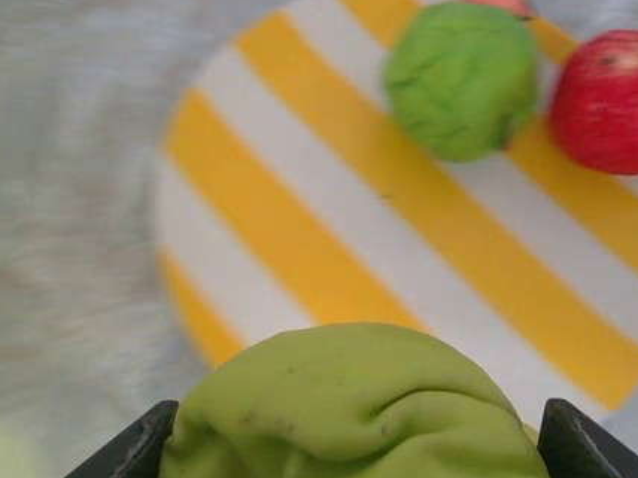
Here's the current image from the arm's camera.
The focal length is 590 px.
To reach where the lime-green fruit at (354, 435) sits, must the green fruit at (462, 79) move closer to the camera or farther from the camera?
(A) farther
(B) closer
(B) closer
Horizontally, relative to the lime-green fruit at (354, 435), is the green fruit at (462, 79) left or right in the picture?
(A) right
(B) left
(A) right
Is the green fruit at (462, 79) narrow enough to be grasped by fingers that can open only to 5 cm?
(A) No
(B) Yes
(A) No
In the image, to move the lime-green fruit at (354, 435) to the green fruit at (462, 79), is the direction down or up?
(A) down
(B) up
(B) up
